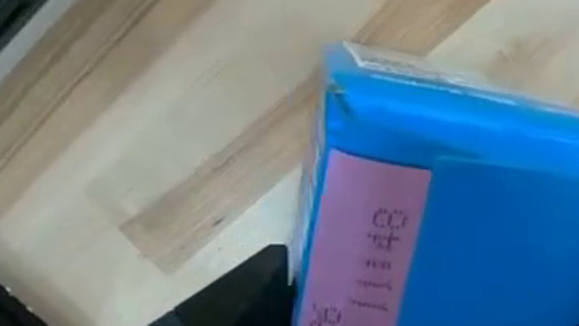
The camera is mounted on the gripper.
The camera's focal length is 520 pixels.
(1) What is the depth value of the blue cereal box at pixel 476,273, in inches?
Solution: 2 inches
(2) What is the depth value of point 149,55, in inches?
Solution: 7 inches
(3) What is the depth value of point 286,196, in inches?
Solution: 7 inches
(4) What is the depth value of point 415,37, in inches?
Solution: 7 inches
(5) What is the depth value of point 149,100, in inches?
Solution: 7 inches
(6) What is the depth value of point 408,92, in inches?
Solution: 2 inches
